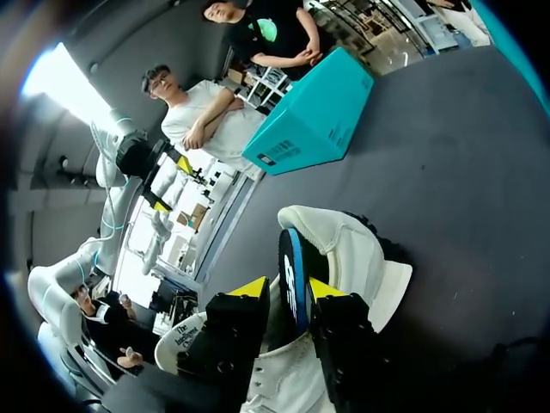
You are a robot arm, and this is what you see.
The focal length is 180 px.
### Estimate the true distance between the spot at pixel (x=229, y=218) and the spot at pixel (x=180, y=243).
That's roughly 12.3 feet.

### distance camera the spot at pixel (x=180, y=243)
Roughly 12.8 feet from the viewpoint.

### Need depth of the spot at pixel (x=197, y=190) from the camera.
Approximately 13.0 feet.

